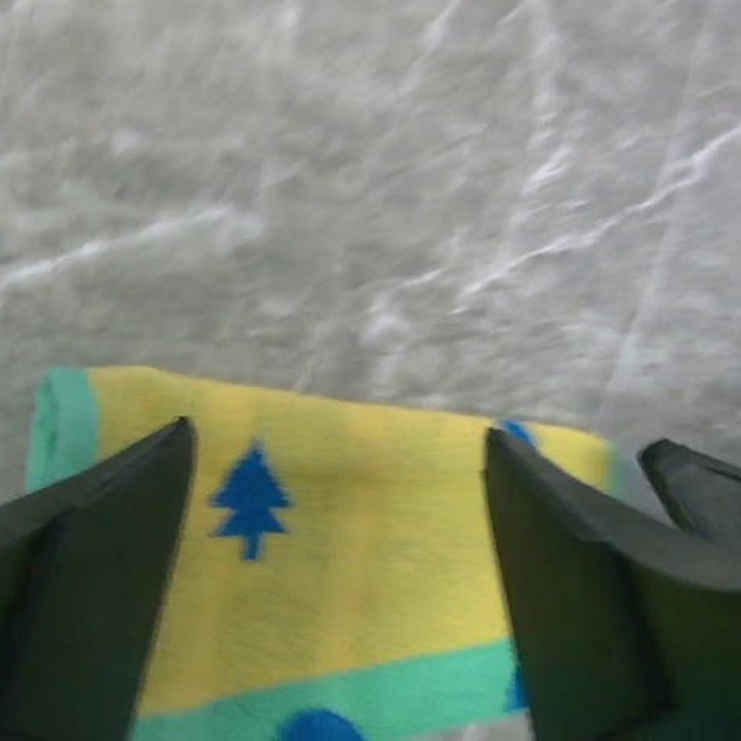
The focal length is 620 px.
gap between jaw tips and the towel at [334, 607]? 3.5 in
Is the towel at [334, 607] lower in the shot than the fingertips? yes
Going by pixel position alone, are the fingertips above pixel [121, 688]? yes
